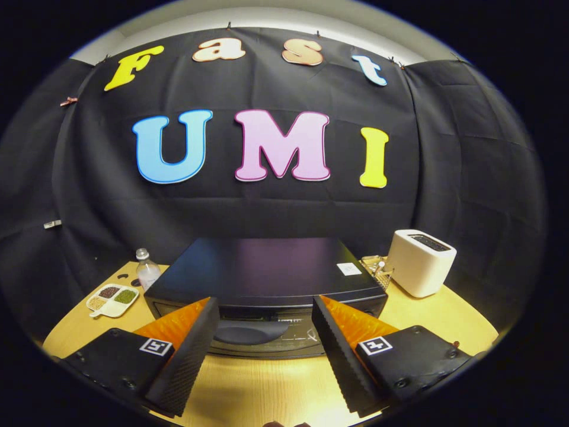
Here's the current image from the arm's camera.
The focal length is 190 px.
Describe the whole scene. A light wooden table holds a wide black box-shaped appliance, with a clear bottle and a white divided dish to its left and a white appliance to its right. Behind the table hangs dark cloth decorated with large colourful letters. Two gripper fingers with orange inner parts reach in from the bottom of the view.
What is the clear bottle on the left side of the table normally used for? Holding liquid
Depth to pixel (313, 235), please. Measure in centimeters. Digits only. 77.0
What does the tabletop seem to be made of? Light-coloured wood or wood laminate
How far off is pixel (431, 235) from whoever took this picture, in centimeters? Digits only. 84.6
Which is farther away in this picture, the white pop-up toaster at (421, 261) or the black toaster oven at (265, 272)? white pop-up toaster
So how far away from us is pixel (140, 153) in this picture, in centimeters? Digits only. 53.7
